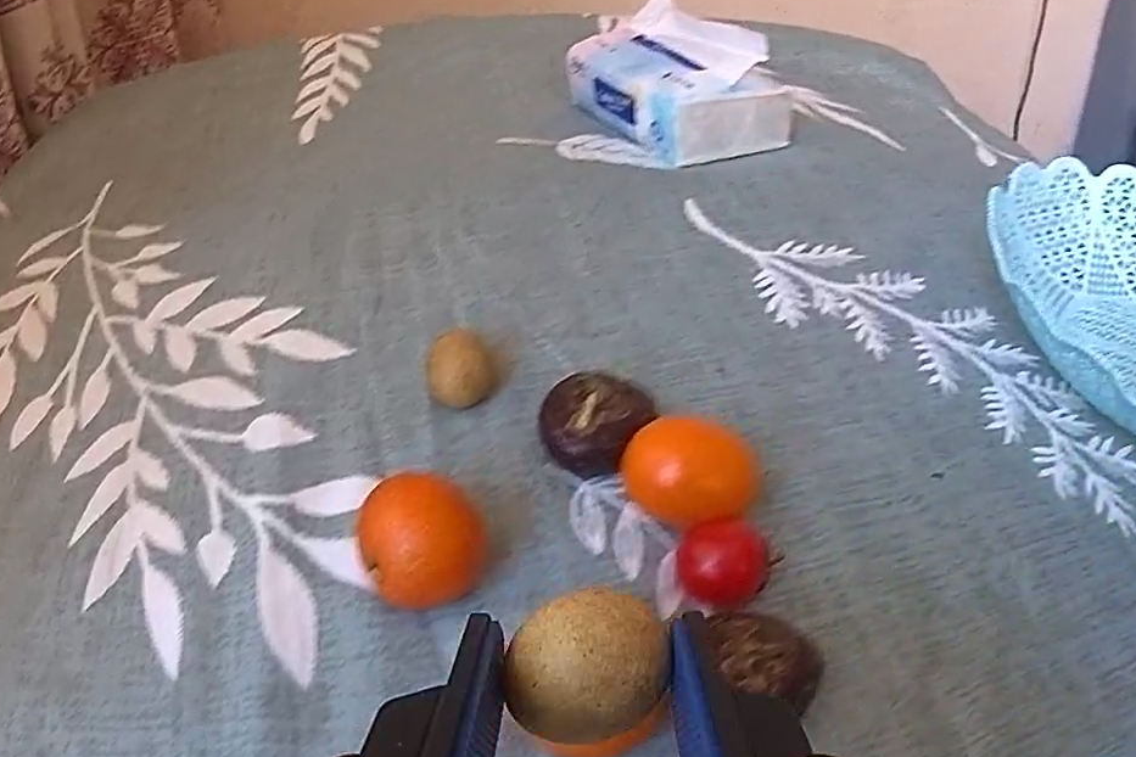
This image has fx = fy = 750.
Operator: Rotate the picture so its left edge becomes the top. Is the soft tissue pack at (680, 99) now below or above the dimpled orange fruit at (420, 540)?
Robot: Below.
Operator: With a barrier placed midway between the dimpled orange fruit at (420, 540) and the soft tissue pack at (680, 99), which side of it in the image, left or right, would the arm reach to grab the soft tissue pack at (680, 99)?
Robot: Right.
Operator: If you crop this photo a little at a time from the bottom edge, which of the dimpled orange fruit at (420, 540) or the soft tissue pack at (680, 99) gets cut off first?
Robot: The dimpled orange fruit.
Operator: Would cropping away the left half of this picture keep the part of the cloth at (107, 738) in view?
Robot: No.
